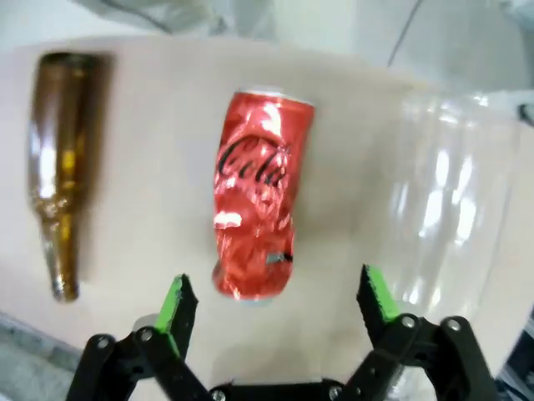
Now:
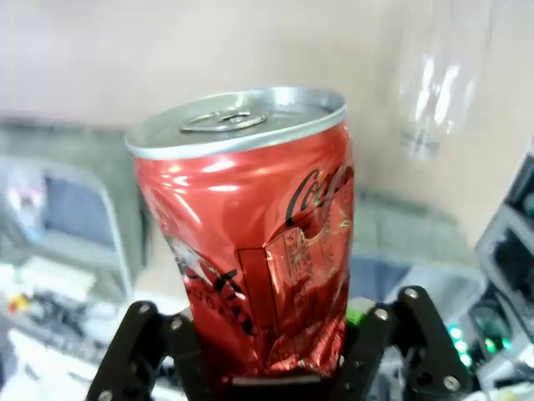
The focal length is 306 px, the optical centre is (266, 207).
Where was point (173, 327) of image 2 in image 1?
on the gripper
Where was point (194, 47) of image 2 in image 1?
[132, 292]
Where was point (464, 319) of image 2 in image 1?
out of view
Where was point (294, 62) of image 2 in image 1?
[243, 312]
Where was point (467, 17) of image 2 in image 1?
[460, 214]
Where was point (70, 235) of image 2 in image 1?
out of view
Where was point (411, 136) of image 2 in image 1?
hidden
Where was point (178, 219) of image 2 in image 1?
moved
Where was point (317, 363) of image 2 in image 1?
moved
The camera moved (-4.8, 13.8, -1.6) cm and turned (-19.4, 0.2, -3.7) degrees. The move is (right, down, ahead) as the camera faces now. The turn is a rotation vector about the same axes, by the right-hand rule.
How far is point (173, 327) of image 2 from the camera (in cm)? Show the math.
Same point in image 1: it moves with the camera, so can't triangulate
Depth by eye ≈ 10.7 cm
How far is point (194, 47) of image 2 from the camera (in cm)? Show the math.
Same point in image 1: (132, 292)
Lens distortion: too large to triangulate
Depth by eye ≈ 26.4 cm
